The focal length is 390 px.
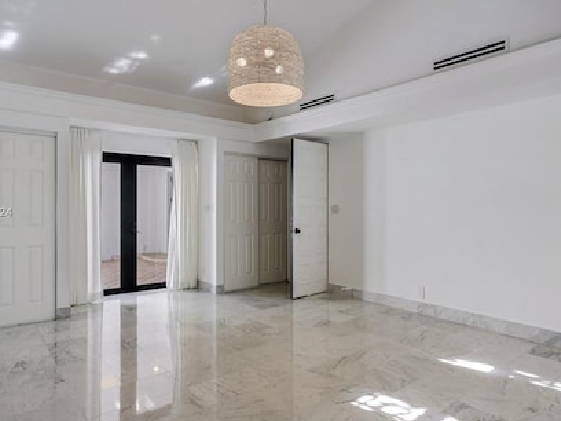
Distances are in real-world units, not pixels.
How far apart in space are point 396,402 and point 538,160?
2.91 meters

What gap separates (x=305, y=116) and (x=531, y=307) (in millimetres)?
3558

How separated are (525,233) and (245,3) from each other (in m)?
3.92

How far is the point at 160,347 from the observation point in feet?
12.6

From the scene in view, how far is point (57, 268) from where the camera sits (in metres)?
4.70

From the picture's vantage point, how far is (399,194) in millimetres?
5293

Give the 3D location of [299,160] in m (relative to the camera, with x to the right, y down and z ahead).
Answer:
(0.27, -0.74, 5.79)

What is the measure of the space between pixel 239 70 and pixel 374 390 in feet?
8.71

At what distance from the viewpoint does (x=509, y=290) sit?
4247 mm

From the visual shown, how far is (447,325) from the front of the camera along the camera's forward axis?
14.9 ft

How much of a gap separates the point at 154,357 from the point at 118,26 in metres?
3.47

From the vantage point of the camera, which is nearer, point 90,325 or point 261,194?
point 90,325

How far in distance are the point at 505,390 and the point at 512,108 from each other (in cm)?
286

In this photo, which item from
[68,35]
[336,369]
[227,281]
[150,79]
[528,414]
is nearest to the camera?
[528,414]

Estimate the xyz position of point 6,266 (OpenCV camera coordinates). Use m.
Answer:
(-3.11, 0.63, 4.40)

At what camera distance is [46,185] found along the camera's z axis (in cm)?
465

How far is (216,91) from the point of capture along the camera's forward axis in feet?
19.2

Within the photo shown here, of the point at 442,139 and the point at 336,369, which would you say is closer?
the point at 336,369

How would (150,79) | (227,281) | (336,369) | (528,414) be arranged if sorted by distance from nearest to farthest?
1. (528,414)
2. (336,369)
3. (150,79)
4. (227,281)

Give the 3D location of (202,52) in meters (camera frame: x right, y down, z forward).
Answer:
(-0.99, -2.00, 4.98)

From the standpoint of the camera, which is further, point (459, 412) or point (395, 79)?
point (395, 79)

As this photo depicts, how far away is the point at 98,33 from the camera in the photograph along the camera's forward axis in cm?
427

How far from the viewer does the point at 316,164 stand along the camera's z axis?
608 cm
